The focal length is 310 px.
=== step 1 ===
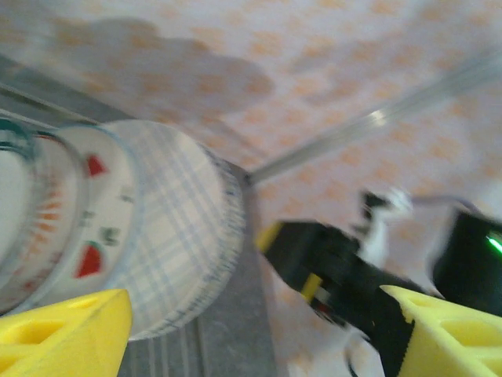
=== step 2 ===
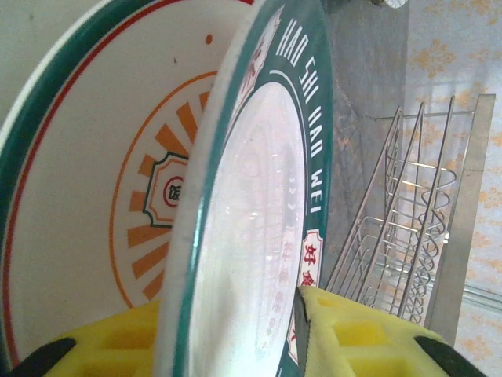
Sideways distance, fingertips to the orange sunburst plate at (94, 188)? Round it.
4 centimetres left
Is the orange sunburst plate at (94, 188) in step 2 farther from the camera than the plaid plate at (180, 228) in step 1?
no
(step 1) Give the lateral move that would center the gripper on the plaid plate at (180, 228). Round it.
8 centimetres left
